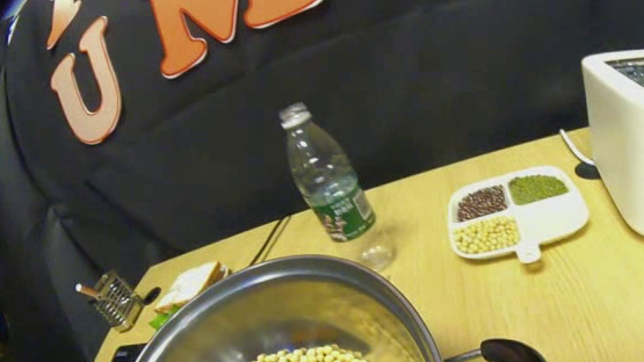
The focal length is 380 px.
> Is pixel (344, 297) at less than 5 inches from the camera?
No
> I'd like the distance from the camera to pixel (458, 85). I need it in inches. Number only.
23.2
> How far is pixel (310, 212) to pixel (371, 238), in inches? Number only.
10.5
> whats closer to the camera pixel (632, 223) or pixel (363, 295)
pixel (363, 295)
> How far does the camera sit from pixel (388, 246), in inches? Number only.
17.2
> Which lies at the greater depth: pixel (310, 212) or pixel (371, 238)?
pixel (310, 212)
